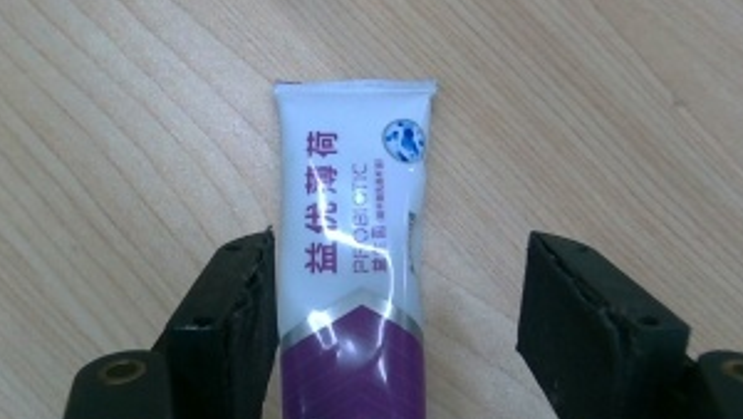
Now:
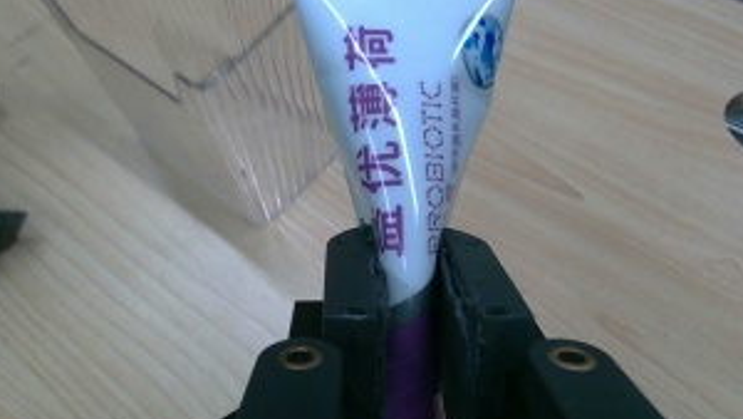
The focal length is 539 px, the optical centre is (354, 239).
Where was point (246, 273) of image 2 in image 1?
[261, 9]
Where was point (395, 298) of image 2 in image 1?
moved
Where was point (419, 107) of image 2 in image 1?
moved
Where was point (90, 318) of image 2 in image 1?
[9, 42]
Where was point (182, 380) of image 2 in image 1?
[148, 156]
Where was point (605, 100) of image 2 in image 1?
out of view
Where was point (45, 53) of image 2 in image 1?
out of view
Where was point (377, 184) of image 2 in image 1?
moved
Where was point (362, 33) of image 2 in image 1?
moved
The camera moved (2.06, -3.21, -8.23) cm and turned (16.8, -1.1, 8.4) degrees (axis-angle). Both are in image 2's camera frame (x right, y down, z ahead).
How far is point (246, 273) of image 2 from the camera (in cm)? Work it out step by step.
In image 1: (261, 9)
Lens distortion: small
With the camera's turn undone = (261, 9) rotated by (-16.8, 1.1, -8.4) degrees = (259, 193)
Parallax in y = 193 - 273 = -80 px
Pixels from centre = 193 - 239 = -46 px
Depth = (focal length * move down - pixels from centre * move ahead) / parallax = (539 * (-3.21) - (-46) * (-8.23)) / (-80) = (-1730.19 - 378.58) / (-80) = -2108.77 / (-80) = 26.4 cm
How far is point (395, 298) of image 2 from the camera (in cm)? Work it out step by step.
In image 1: it moved, so can't triangulate
Depth ≈ 9.2 cm
